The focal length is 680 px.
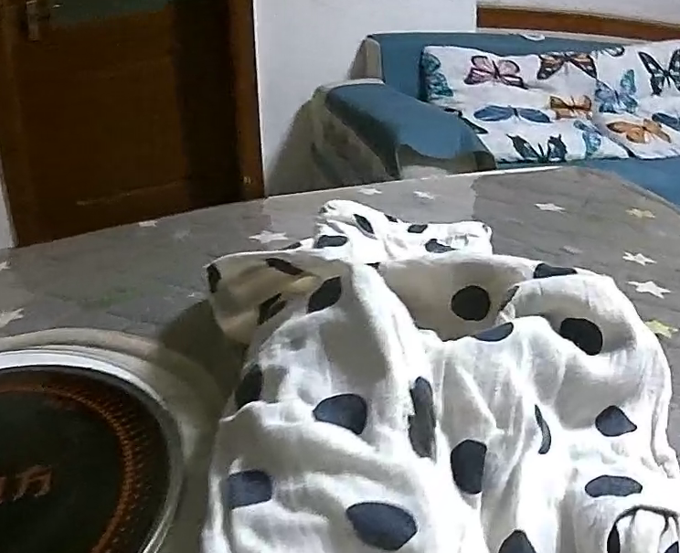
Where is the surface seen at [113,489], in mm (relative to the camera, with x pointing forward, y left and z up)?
(283, 103, -92)

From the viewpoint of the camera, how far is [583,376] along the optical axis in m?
0.283

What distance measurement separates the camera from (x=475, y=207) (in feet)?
1.952

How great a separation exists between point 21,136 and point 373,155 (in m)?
1.183

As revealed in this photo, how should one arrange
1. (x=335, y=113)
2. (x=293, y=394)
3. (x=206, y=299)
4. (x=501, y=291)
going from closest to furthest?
(x=293, y=394)
(x=501, y=291)
(x=206, y=299)
(x=335, y=113)

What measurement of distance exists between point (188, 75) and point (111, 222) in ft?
1.943

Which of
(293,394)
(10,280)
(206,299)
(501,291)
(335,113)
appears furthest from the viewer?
(335,113)

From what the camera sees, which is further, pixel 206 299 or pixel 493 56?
pixel 493 56

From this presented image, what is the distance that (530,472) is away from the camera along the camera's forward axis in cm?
24.3

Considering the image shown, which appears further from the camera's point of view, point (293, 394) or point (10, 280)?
point (10, 280)

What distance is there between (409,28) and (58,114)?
4.012 feet

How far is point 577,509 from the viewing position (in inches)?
8.87

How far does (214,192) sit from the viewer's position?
2469 mm

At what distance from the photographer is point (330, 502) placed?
0.664 feet

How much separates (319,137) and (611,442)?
196.3 cm

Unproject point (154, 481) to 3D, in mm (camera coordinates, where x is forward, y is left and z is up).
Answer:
(287, 84, -89)

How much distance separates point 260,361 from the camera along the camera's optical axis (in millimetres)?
278

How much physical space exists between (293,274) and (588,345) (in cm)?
14.3

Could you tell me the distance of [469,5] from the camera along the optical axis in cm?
222.8

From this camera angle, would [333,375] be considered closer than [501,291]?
Yes

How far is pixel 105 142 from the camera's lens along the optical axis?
228.4cm

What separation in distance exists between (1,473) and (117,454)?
2.44 inches

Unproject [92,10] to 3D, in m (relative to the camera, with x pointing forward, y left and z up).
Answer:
(2.128, 0.849, 0.947)
